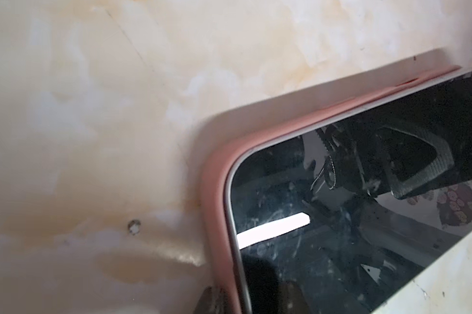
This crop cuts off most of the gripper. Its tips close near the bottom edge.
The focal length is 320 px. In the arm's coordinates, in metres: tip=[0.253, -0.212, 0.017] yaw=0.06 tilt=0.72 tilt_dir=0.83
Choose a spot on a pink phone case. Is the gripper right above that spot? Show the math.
Pink phone case: pixel (215, 173)
Where the gripper would land: (245, 307)
Gap right in the image ≈ -0.009 m
Gap up in the image ≈ 0.037 m
Image right, in the arm's axes = (cos(yaw), sin(yaw)) = (cos(0.06), sin(0.06)) = (0.998, 0.060)
Image up, in the arm's axes = (-sin(yaw), cos(yaw)) = (-0.060, 0.998)
Move = gap right · image right + gap up · image up = -0.009 · (0.998, 0.060) + 0.037 · (-0.060, 0.998) = (-0.011, 0.036) m
New position = tip + move = (0.253, -0.212) + (-0.011, 0.036) = (0.242, -0.176) m
Length of the move = √((-0.011)² + 0.036²) = 0.038 m
Lined up (within 0.02 m)? 0.038 ≥ 0.02, so no
